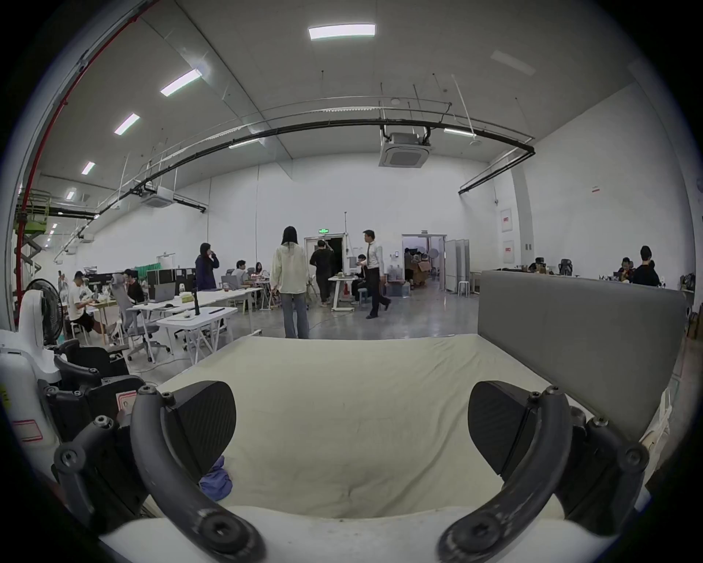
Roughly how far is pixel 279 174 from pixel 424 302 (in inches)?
272.60

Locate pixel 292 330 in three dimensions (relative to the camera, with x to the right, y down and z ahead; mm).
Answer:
(-795, 654, 2677)

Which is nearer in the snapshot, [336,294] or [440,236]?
[336,294]

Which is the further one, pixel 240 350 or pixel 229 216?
pixel 229 216

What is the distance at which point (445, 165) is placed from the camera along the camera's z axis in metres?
6.815

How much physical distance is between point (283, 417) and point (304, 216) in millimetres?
7289

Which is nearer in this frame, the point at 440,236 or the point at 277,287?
the point at 277,287

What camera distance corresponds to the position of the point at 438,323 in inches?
138.15

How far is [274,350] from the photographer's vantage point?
1.354 meters

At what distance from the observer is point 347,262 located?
23.614 feet

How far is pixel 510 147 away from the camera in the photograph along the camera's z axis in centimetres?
503.1

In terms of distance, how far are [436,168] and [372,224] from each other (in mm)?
3465

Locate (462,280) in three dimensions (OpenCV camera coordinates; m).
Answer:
(3.582, -0.036, 6.111)

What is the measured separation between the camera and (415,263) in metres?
7.662

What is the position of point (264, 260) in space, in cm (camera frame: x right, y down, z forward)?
(-329.2, -81.5, 738.5)

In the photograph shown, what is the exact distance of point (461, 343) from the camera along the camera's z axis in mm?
1317

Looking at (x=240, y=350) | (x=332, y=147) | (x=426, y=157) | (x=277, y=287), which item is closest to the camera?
(x=240, y=350)

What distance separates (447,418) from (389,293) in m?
5.945

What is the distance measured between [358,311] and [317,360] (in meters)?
3.547

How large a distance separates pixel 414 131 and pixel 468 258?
4.366m

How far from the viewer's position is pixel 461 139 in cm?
533.4

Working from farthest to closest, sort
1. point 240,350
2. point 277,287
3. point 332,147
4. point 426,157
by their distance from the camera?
1. point 332,147
2. point 426,157
3. point 277,287
4. point 240,350

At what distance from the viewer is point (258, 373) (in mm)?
1019
